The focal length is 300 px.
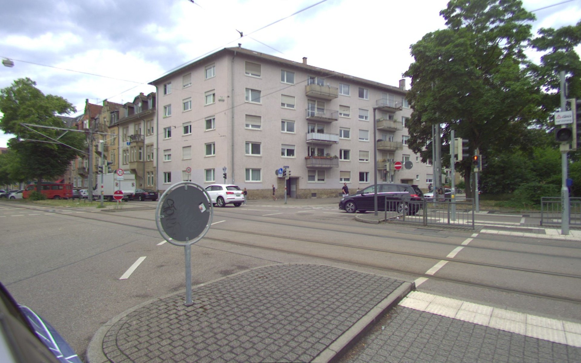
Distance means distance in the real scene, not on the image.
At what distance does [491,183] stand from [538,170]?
6305mm

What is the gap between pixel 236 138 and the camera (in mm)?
32582

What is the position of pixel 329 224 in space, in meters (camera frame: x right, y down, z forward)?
(1.71, 1.66, 11.83)

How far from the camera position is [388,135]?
1783 inches

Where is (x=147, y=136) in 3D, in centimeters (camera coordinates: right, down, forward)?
(-2006, -620, 4358)

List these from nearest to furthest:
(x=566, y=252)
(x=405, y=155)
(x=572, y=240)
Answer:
(x=566, y=252)
(x=572, y=240)
(x=405, y=155)

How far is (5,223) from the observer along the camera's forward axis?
13874 millimetres

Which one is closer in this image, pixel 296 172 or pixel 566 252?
pixel 566 252

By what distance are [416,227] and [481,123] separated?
37.1ft

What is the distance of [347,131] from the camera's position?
1617 inches

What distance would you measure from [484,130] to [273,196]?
20.1 meters

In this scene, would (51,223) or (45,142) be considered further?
(45,142)

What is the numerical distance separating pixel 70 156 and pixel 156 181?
1021 cm

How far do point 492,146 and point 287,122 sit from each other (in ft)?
67.9

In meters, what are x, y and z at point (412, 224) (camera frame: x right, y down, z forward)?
(4.56, 1.54, 10.88)

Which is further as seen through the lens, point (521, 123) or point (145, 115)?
point (145, 115)

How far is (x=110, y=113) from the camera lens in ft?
171

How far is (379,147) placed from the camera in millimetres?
43081

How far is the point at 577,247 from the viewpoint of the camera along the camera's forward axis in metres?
7.26

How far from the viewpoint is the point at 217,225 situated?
38.9 feet

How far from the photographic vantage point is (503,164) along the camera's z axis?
1066 inches

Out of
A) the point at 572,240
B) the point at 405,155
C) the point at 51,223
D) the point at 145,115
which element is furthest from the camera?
the point at 405,155

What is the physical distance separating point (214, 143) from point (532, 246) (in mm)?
30030
